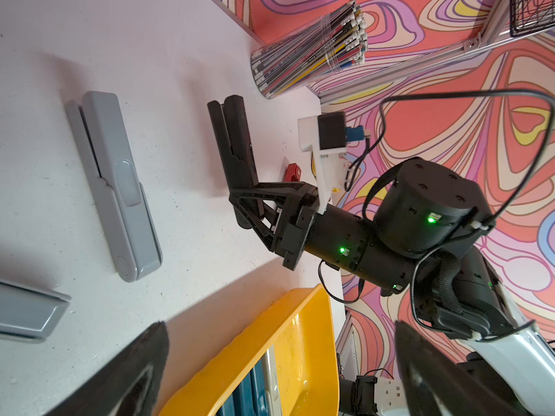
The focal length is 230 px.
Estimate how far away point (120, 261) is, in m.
0.19
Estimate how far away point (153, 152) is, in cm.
24.0
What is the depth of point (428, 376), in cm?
7.3
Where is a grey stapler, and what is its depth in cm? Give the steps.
Pixel: (97, 122)
Opposite edges: (91, 192), (137, 178)
Size in the image = sqrt((137 - 91)^2 + (192 - 178)^2) = 48 px
True size ≈ 3.7 cm
Distance = focal length * true size / size in the image = 230 * 3.7 / 48 = 17.7 cm
